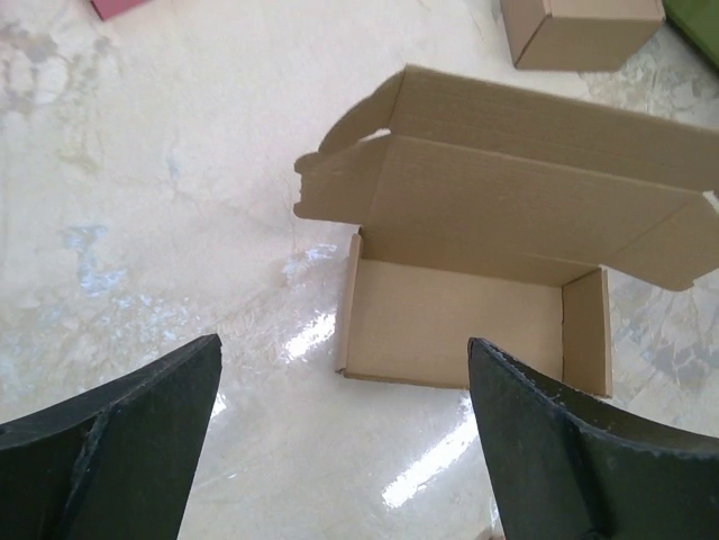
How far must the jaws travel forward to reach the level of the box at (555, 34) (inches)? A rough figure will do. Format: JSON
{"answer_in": 13}
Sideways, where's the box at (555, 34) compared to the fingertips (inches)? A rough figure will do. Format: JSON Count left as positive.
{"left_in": -7}
